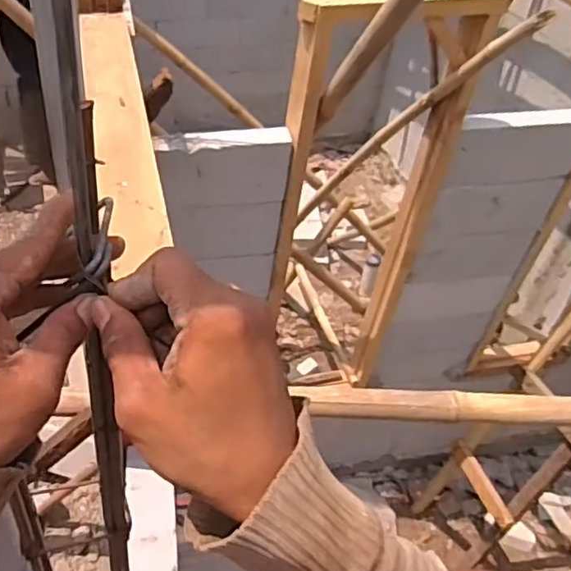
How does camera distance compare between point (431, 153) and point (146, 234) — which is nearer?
point (146, 234)

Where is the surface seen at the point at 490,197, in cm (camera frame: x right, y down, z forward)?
(60.1, -26.8, 206.6)

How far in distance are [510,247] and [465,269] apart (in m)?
0.15

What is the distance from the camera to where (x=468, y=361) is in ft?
8.87

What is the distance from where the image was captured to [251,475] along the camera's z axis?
0.26m

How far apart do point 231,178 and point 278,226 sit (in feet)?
0.76

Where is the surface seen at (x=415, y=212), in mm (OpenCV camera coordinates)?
(375, -223, 2025)

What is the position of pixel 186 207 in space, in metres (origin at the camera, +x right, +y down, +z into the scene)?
(-0.284, -0.216, 1.720)

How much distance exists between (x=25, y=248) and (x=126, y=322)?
0.06 m

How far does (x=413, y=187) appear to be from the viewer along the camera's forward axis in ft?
6.49

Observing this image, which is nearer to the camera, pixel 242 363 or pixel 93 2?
pixel 242 363

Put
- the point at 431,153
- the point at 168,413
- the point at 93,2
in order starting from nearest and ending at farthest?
the point at 168,413
the point at 93,2
the point at 431,153

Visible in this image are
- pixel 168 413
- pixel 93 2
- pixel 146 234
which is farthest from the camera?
pixel 93 2

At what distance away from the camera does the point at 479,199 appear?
6.773 feet

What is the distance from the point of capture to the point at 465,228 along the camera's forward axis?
212.6 cm

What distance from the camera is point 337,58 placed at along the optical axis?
1.52m

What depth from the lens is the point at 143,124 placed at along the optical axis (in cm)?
101.0

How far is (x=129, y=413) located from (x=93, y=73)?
1.00m

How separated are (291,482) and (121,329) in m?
0.10

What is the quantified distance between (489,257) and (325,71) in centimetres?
96.6

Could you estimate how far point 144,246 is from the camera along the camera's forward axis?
79.7 centimetres

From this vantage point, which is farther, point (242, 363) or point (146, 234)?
point (146, 234)

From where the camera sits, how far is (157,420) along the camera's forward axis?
0.26 meters
